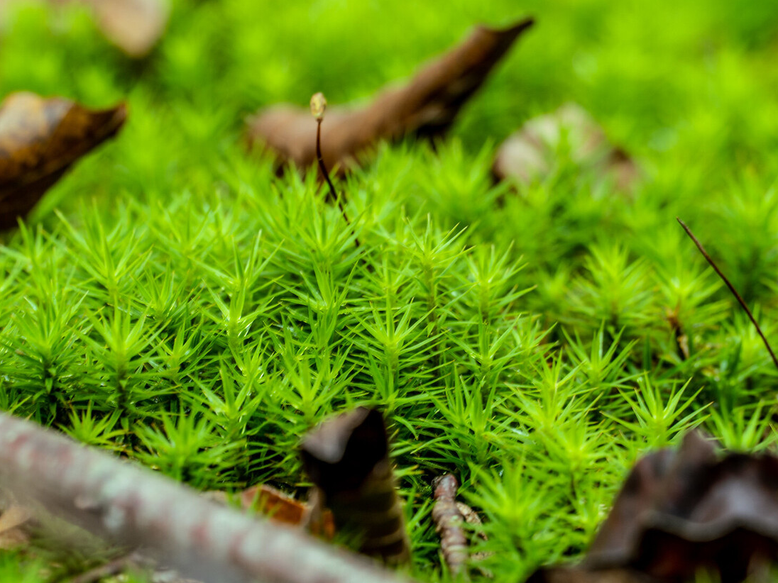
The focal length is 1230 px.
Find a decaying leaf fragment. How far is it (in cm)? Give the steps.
Pixel: (387, 107)
Endpoints: (276, 154), (532, 22)
Span in the image = √((532 − 276)² + (154 − 22)²) = 288 px
Actual span ≈ 5.9 cm
Distance from the camera = focal length × actual span / span in the image = 1230 × 5.9 / 288 = 25.2 cm
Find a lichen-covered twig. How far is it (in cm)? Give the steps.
Pixel: (450, 523)
Endpoints: (444, 475), (457, 575)
Span in the image = √((457 − 444)² + (575 − 475)²) = 101 px
Actual span ≈ 1.4 cm
Distance from the camera = focal length × actual span / span in the image = 1230 × 1.4 / 101 = 17.0 cm
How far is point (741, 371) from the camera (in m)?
0.20
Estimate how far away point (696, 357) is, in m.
0.20
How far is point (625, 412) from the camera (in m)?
0.19
